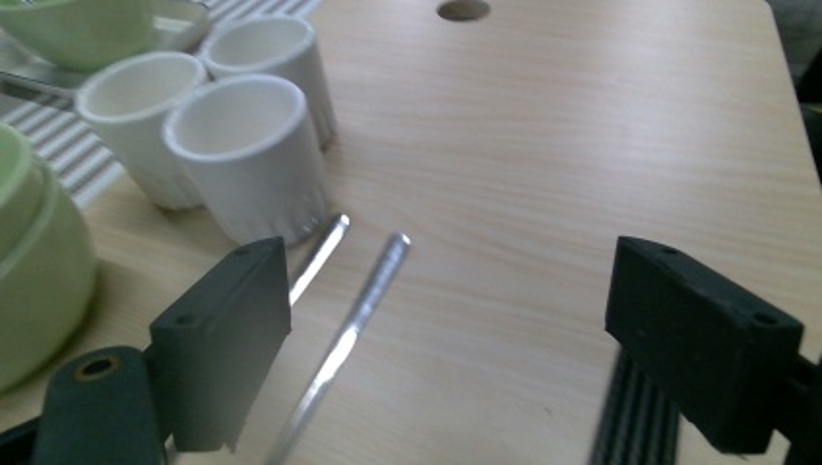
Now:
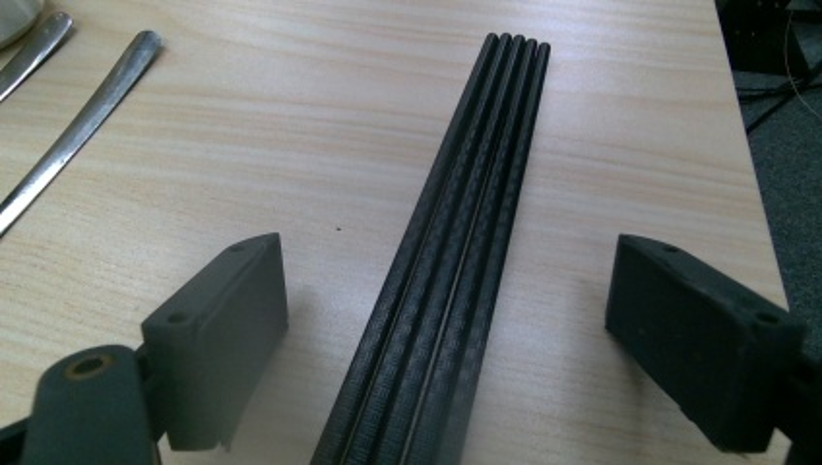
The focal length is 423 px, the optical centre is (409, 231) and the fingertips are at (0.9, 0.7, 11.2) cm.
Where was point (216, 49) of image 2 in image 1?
[442, 247]
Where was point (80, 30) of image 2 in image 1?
[352, 225]
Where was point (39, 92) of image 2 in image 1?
[331, 273]
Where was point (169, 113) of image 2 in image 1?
[419, 300]
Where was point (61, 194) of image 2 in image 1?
[357, 356]
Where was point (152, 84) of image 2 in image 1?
[405, 274]
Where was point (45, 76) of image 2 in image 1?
[333, 261]
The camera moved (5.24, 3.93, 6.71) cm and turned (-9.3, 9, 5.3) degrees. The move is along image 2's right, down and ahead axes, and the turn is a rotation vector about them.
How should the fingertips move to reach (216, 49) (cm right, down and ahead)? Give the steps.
Same point in image 1: (442, 247)
Lens distortion: small
Without the rotation = (442, 247) rotated by (9.3, -9, -5.3) degrees = (374, 178)
Parallax in x = 374 - 216 = 158 px
Pixels from centre = 374 - 409 = -35 px
Depth = (focal length * move right - pixels from centre * move ahead) / parallax = (423 * 5.24 - (-35) * 6.71) / 158 = (2216.52 - (-234.85)) / 158 = 2451.37 / 158 = 15.5 cm
Right of the camera = (x - centre x) * depth / focal length = (216 - 409) * 15.5 / 423 = -7.1 cm
Down from the camera = (y - centre y) * depth / focal length = (49 - 231) * 15.5 / 423 = -6.7 cm
From the fingertips = (right, down, depth) - fingertips = (-7.1, -6.7, 15.5) - (0.9, 0.7, 11.2) = (-8.0, -7.4, 4.3) cm
Would closing now pinch that exact spot? no
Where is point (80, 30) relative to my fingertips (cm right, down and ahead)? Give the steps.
Same point in image 1: (352, 225)
Lens distortion: small
Without the rotation = (352, 225) rotated by (9.3, -9, -5.3) degrees = (277, 163)
Parallax in x = 277 - 80 = 197 px
Pixels from centre = 277 - 409 = -132 px
Depth = (focal length * move right - pixels from centre * move ahead) / parallax = (423 * 5.24 - (-132) * 6.71) / 197 = (2216.52 - (-885.72)) / 197 = 3102.24 / 197 = 15.7 cm
Right of the camera = (x - centre x) * depth / focal length = (80 - 409) * 15.7 / 423 = -12.2 cm
Down from the camera = (y - centre y) * depth / focal length = (30 - 231) * 15.7 / 423 = -7.5 cm
From the fingertips = (right, down, depth) - fingertips = (-12.2, -7.5, 15.7) - (0.9, 0.7, 11.2) = (-13.1, -8.2, 4.5) cm
Would closing now pinch that exact spot? no
